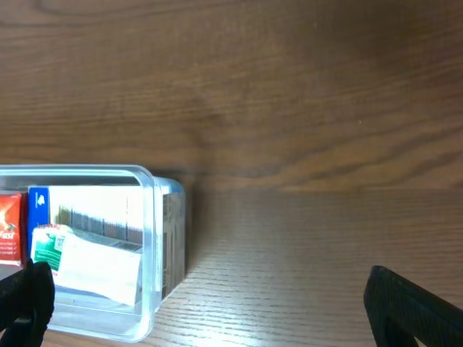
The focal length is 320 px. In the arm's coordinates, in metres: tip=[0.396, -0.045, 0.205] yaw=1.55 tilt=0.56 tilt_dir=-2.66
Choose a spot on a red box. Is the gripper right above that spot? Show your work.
Red box: pixel (0, 208)
Going straight down, the gripper lands at: (275, 224)
Error right in the image ≈ -0.276 m
Error up in the image ≈ 0.011 m
Image right, in the arm's axes = (cos(yaw), sin(yaw)) = (cos(1.55), sin(1.55)) = (0.021, 1.000)
Image up, in the arm's axes = (-sin(yaw), cos(yaw)) = (-1.000, 0.021)
Move = error right × image right + error up × image up = -0.276 × (0.021, 1.000) + 0.011 × (-1.000, 0.021) = (-0.017, -0.276) m
New position = tip + move = (0.396, -0.045) + (-0.017, -0.276) = (0.379, -0.321) m
Distance to move = √((-0.017)² + (-0.276)²) = 0.277 m
Lined up (within 0.02 m)? 0.277 ≥ 0.02, so no
